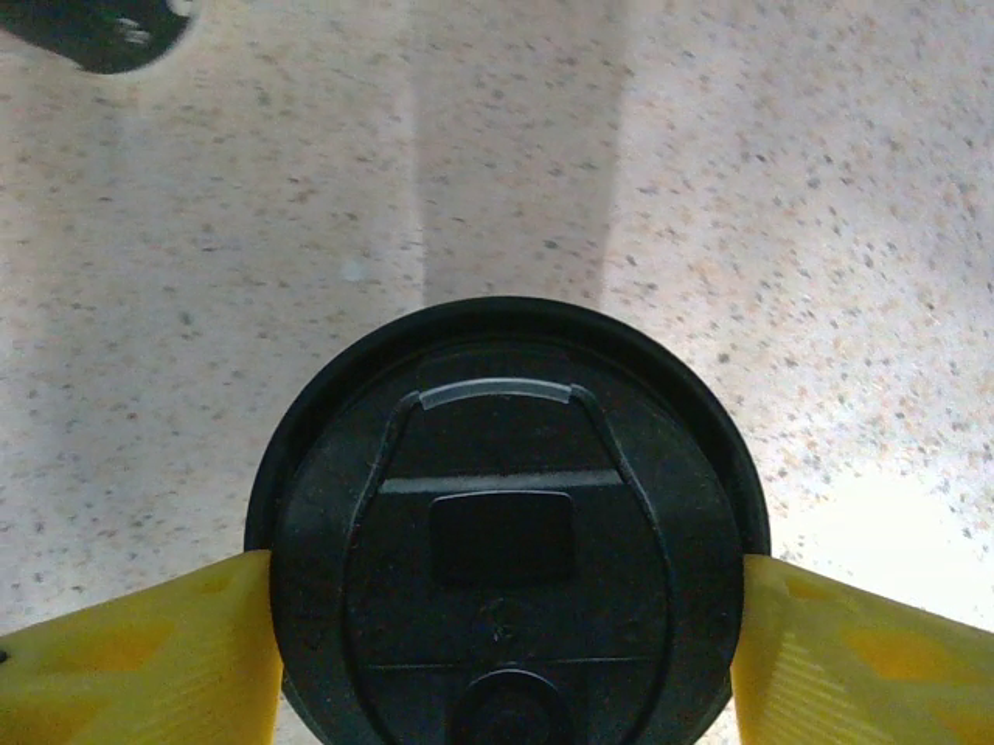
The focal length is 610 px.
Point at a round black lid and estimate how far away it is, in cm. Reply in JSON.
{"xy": [505, 520], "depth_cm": 8.7}
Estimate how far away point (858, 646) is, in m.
0.067
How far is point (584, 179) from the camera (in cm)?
21.8
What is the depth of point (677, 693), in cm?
8.8
